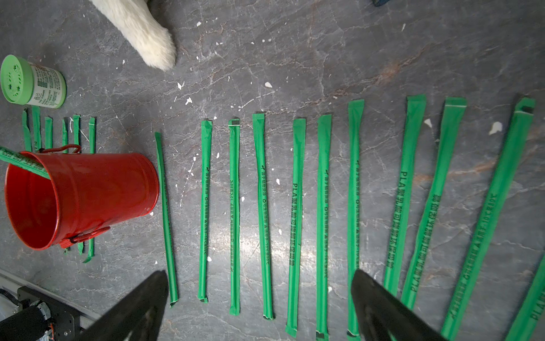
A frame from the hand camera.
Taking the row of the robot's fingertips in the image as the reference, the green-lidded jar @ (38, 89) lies above it.
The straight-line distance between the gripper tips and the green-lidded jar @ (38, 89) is 44.4 centimetres.
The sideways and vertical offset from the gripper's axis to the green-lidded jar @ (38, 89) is 35.6 centimetres to the left and 6.1 centimetres up.
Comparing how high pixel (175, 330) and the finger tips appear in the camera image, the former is lower.
